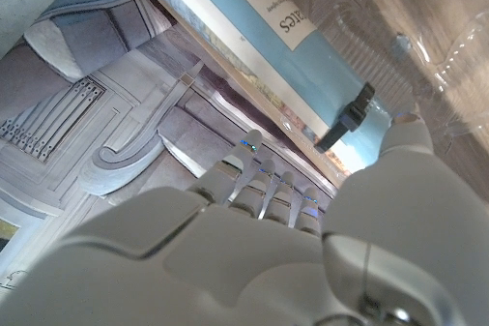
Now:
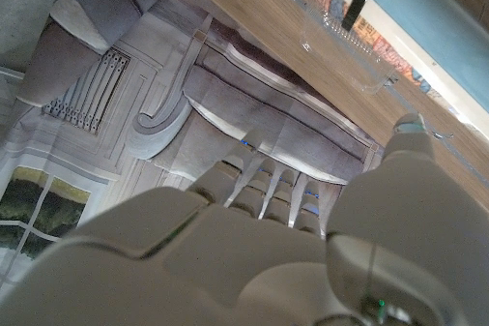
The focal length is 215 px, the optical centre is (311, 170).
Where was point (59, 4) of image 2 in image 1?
[37, 27]
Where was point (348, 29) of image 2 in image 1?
[319, 150]
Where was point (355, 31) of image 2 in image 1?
[325, 154]
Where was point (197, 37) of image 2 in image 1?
[184, 80]
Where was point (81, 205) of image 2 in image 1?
[3, 240]
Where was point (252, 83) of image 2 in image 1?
[234, 131]
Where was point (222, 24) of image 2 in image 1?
[212, 72]
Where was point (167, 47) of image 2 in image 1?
[149, 85]
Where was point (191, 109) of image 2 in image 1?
[163, 149]
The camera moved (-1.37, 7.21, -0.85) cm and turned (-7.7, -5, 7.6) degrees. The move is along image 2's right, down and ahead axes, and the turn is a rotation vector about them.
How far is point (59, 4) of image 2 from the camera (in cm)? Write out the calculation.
In image 1: (37, 27)
Lens distortion: small, but non-square pixels can throw off triangulation
Depth by eye ≈ 44.5 cm
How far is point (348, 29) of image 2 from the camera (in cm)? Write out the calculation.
In image 1: (319, 150)
Lens distortion: small, but non-square pixels can throw off triangulation
Depth by eye ≈ 18.9 cm
